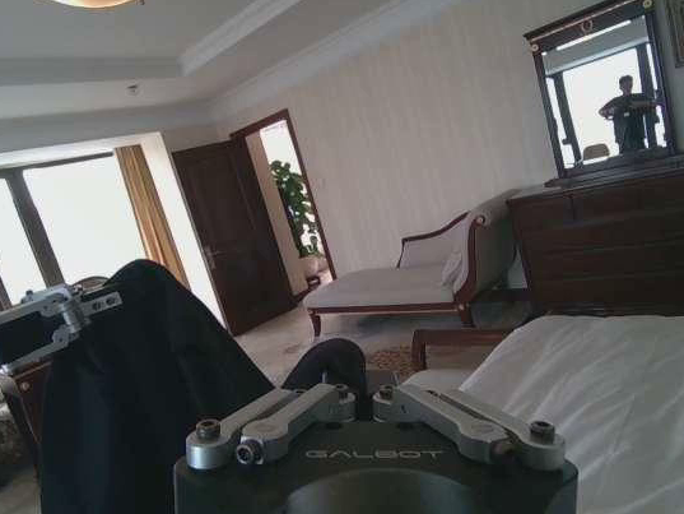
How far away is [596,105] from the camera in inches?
126.10

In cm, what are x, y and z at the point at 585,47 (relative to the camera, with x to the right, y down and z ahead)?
(151.6, -130.3, 313.1)

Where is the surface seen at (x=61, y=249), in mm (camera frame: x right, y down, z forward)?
(-2842, -77, 4985)

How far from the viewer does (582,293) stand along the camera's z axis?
317.1 cm

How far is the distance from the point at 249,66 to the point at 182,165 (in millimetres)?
1213

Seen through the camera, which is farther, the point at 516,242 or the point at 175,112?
the point at 175,112

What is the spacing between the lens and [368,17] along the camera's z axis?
391.6 cm

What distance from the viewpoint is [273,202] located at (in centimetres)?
552.2

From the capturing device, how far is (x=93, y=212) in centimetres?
521.2

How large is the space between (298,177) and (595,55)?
288.5 centimetres

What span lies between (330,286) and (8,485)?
2.74 metres

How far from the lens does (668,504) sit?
88.9cm

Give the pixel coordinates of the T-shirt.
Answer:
(149, 415)

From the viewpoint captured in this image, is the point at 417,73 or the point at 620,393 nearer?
the point at 620,393

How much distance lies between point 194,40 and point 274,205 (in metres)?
2.13

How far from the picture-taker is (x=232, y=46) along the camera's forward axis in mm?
3722

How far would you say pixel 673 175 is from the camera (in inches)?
105.94

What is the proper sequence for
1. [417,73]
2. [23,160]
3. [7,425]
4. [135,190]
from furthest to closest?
[135,190]
[23,160]
[417,73]
[7,425]
